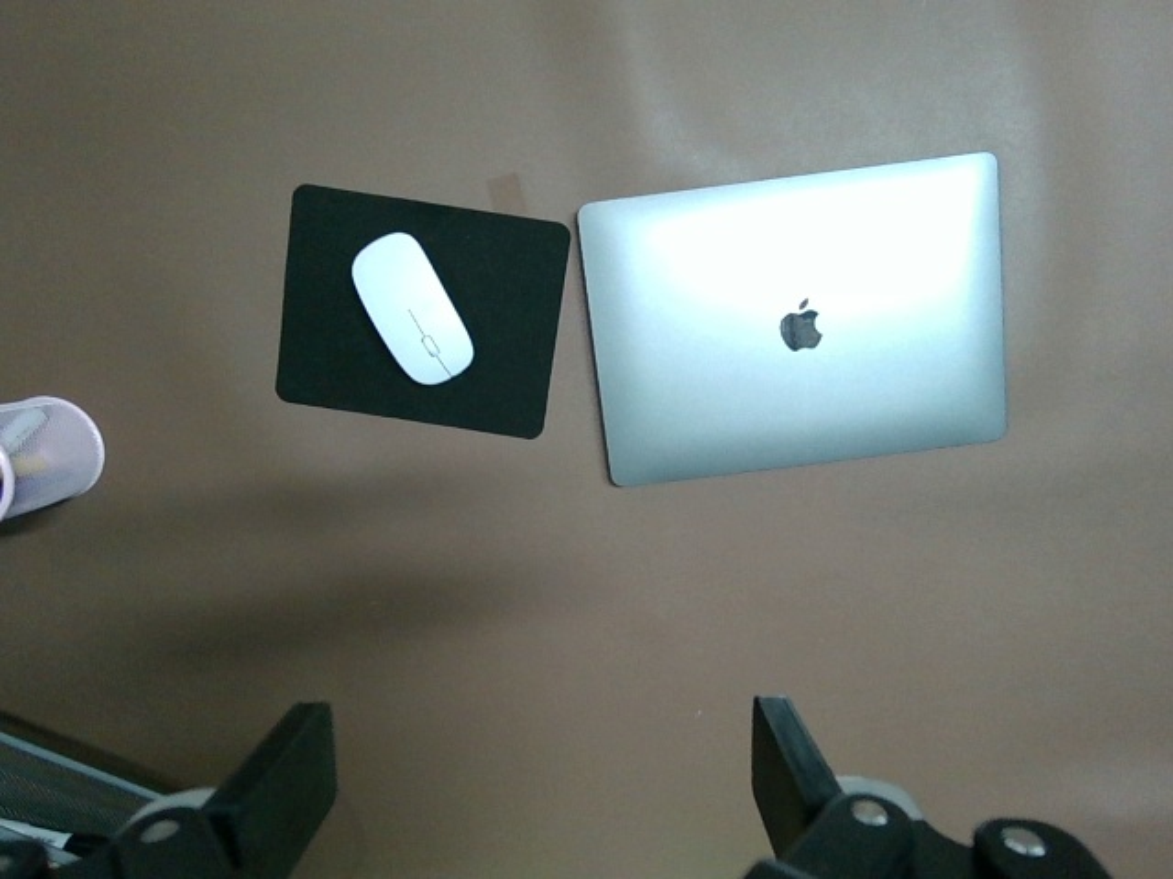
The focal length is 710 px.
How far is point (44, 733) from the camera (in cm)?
59.4
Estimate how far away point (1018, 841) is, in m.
0.10
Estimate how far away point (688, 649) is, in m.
0.57
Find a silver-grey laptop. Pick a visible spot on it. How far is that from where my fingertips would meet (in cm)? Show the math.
Where the fingertips would meet: at (547, 715), depth ≈ 16.4 cm
Silver-grey laptop: at (792, 321), depth ≈ 52.4 cm
Forward = object depth - fingertip depth = 52.4 - 16.4 = 36.0 cm
Right of the fingertips ≈ 15.8 cm
Down from the fingertips ≈ -15.5 cm
Total distance = sqrt(forward^2 + right^2 + down^2) = sqrt(36.0^2 + 15.8^2 + (-15.5)^2) = 42.3 cm
